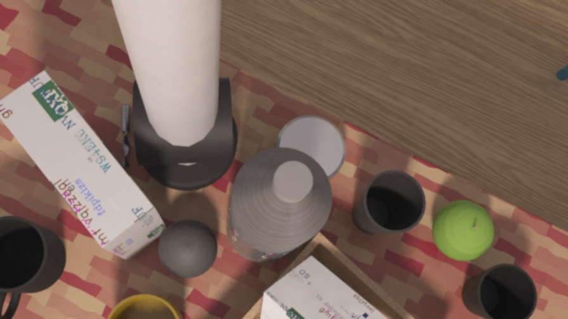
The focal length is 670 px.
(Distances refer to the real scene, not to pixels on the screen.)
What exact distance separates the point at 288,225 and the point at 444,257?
34.4 cm

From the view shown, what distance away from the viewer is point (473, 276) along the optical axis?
806 mm

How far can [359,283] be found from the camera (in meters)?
0.763

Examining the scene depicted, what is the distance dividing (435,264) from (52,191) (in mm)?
469

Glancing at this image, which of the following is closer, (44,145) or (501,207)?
(44,145)

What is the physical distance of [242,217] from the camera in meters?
0.571

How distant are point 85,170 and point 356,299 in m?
0.294

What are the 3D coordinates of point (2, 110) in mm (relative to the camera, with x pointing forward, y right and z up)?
(614, -257, 45)

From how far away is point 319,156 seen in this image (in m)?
0.801

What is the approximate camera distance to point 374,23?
5.536ft

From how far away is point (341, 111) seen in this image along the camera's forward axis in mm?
1629

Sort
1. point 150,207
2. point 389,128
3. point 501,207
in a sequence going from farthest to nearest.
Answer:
point 389,128 > point 501,207 > point 150,207

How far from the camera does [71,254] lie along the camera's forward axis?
0.781 m

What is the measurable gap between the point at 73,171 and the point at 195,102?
138mm

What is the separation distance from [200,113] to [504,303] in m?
0.449

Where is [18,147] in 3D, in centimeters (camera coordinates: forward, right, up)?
(80.0, -31.6, 1.5)

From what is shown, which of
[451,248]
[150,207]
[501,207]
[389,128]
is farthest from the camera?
[389,128]

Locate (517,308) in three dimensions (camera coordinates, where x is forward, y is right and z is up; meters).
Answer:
(0.774, 0.269, -0.172)

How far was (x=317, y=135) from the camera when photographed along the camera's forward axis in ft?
2.646

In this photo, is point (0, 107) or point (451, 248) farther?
point (451, 248)

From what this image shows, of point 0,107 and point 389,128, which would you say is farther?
point 389,128

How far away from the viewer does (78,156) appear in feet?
2.012

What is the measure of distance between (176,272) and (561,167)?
122.6 centimetres
